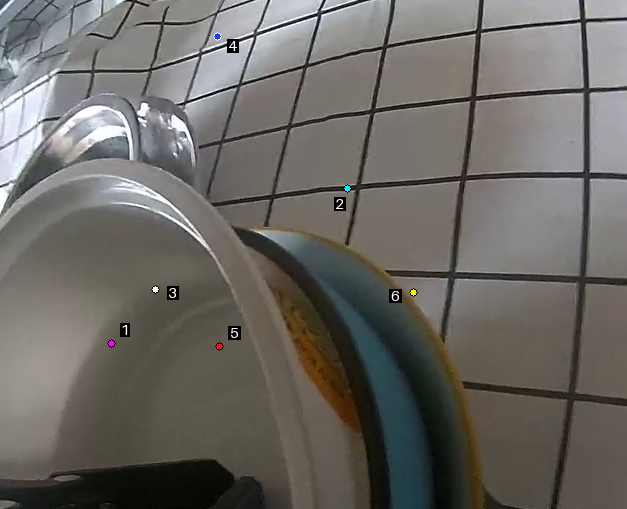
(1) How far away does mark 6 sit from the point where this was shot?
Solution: 20.7 centimeters
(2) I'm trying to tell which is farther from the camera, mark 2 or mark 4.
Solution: Mark 4
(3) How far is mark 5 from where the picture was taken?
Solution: 14.1 centimeters
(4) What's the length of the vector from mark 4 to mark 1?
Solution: 27.1 centimeters
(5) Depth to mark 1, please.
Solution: 14.9 centimeters
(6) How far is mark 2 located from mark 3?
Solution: 12.2 centimeters
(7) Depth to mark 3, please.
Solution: 14.1 centimeters
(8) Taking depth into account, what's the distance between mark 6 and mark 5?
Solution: 9.1 centimeters
